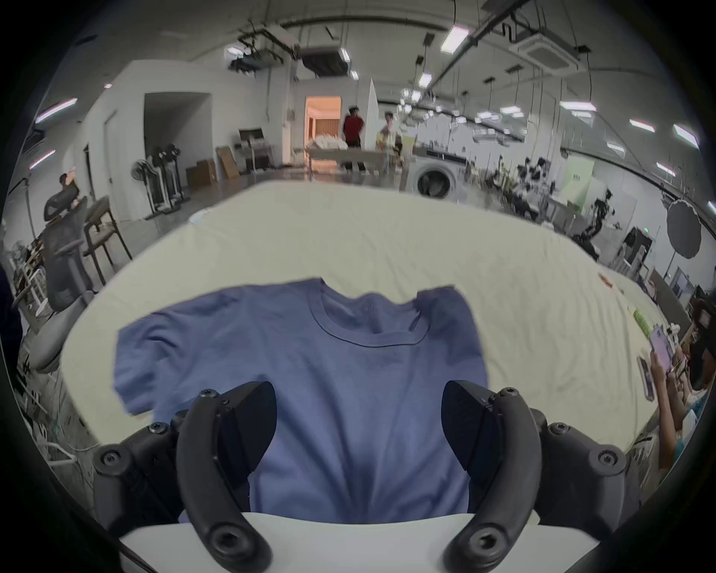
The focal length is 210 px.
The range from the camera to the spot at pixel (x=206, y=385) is 0.17 meters.
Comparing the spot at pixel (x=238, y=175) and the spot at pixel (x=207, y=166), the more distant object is the spot at pixel (x=238, y=175).
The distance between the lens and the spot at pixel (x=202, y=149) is 3.48 meters.
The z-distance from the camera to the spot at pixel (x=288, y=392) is 0.19 meters.
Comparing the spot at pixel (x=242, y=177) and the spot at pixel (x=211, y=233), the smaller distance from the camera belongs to the spot at pixel (x=211, y=233).
